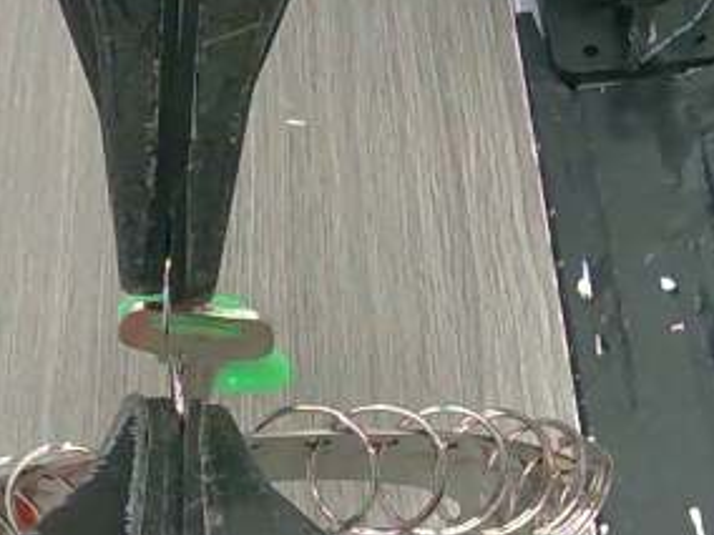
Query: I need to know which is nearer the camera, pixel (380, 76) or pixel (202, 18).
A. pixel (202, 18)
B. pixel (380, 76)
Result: A.
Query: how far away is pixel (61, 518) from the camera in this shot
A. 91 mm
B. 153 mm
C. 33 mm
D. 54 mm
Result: A.
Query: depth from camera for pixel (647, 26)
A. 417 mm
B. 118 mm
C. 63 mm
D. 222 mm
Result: A.
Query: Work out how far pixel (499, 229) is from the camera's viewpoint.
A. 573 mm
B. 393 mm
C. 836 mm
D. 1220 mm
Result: B.
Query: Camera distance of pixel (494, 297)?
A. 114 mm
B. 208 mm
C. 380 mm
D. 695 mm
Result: C.
